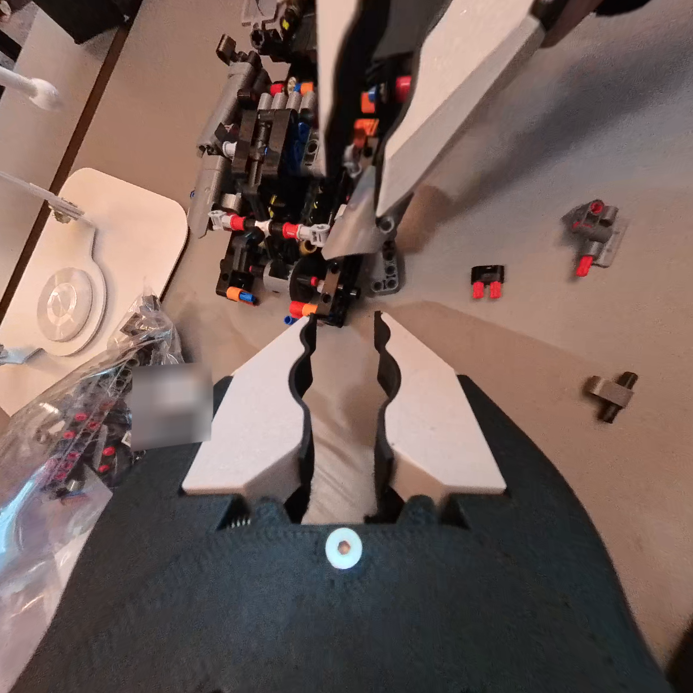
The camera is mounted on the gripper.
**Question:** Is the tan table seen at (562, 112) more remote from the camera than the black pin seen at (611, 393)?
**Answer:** Yes.

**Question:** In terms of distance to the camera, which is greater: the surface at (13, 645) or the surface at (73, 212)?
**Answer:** The surface at (73, 212).

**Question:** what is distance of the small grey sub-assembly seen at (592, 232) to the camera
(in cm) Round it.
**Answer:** ~13 cm.

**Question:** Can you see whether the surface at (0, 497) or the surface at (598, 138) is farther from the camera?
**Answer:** The surface at (0, 497).

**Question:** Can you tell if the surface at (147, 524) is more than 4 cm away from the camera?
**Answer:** Yes.

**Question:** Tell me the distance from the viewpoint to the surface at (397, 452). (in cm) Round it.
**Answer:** ~7 cm.

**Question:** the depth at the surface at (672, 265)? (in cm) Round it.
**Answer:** ~13 cm.

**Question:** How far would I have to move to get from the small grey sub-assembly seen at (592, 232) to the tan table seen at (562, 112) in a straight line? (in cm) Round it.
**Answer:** ~7 cm.

